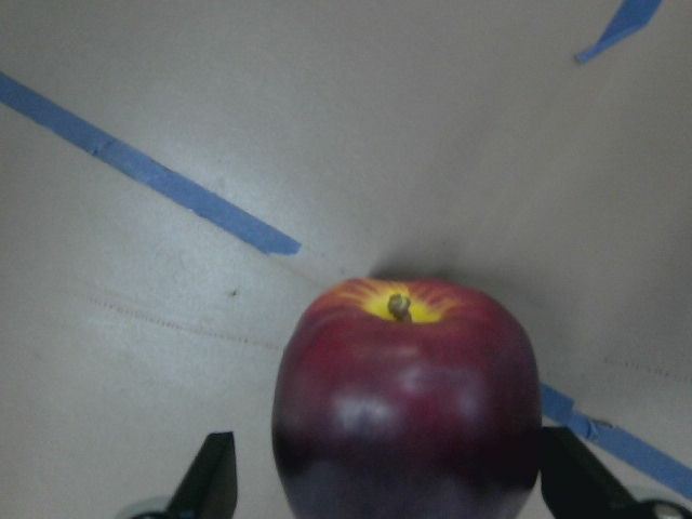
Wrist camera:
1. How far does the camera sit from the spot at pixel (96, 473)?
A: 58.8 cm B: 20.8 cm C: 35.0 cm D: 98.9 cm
B
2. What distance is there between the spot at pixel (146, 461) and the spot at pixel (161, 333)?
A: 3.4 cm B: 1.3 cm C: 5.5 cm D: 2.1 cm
C
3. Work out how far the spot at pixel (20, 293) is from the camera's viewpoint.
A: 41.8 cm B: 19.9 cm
B
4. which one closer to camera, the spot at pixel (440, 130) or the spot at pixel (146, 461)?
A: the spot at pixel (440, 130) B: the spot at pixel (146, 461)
A
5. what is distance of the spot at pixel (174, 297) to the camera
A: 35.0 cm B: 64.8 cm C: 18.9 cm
C
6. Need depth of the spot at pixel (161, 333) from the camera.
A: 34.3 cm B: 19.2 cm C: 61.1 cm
B
